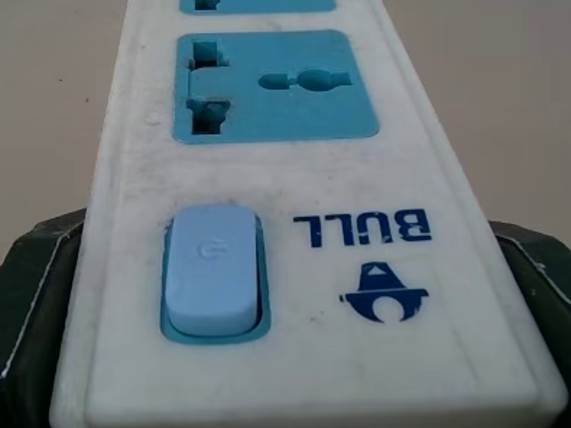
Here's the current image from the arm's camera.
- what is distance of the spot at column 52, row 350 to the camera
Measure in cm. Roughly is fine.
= 6
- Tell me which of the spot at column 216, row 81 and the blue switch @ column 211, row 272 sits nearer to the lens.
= blue switch @ column 211, row 272
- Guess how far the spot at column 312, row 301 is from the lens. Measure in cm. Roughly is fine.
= 7
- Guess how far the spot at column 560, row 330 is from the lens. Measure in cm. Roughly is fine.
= 7
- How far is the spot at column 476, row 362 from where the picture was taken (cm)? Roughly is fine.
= 7
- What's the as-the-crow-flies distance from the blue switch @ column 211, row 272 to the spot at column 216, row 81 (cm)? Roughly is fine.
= 4
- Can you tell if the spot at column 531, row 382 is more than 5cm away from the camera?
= yes
